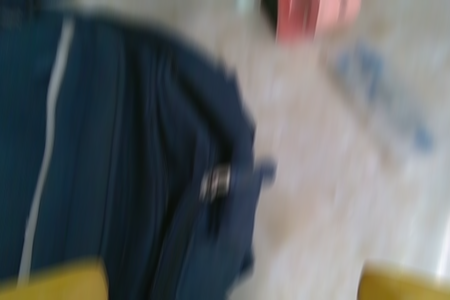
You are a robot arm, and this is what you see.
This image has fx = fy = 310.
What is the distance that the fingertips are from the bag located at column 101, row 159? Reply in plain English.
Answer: Measured at the fingertips, my distance to the bag located at column 101, row 159 is 142 millimeters.
